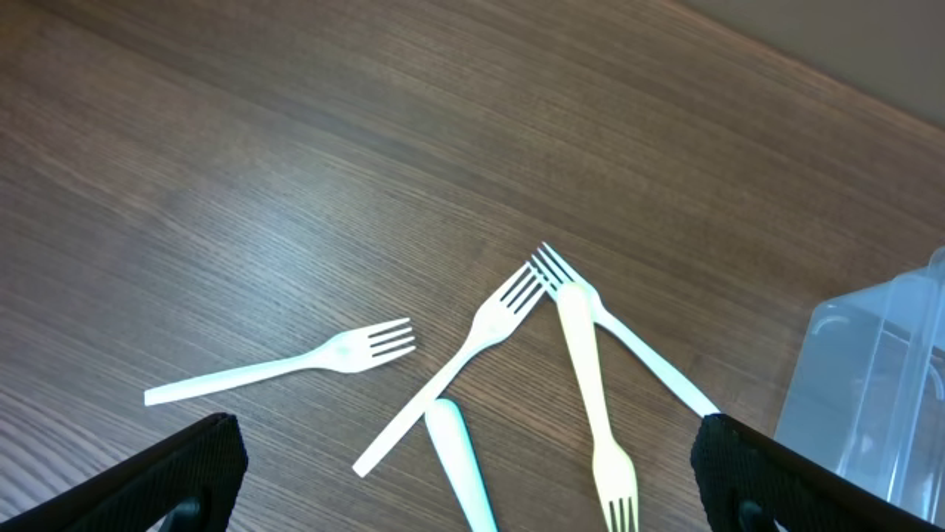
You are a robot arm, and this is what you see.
Q: Is the container located at 861,421 closer to the image's left edge than to its right edge?
A: No
Q: If this photo were mirrored by mistake, on which side of the angled fork located at 356,352 would the long fork located at 507,308 appear, left or right?
A: Left
Q: To bring the angled fork located at 356,352 toward the long fork located at 507,308, should the gripper drag it rightward in the image?
A: Yes
